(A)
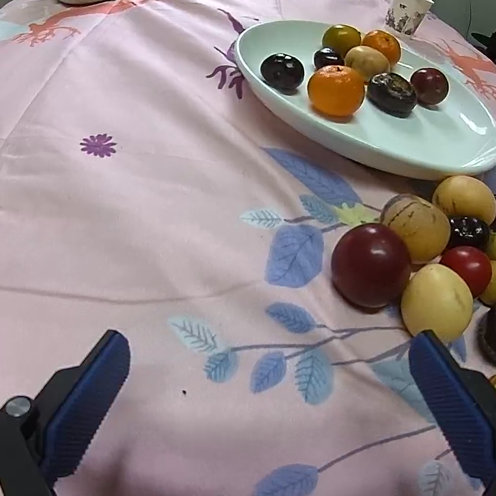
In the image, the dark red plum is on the right.
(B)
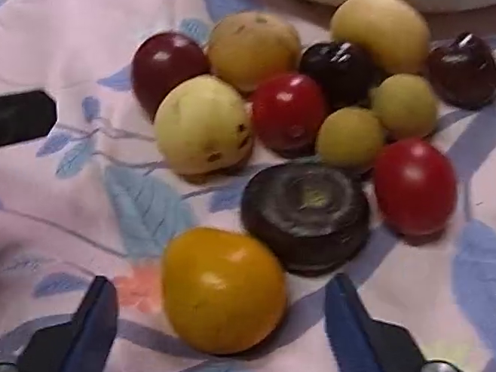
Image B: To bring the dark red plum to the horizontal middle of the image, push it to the right.
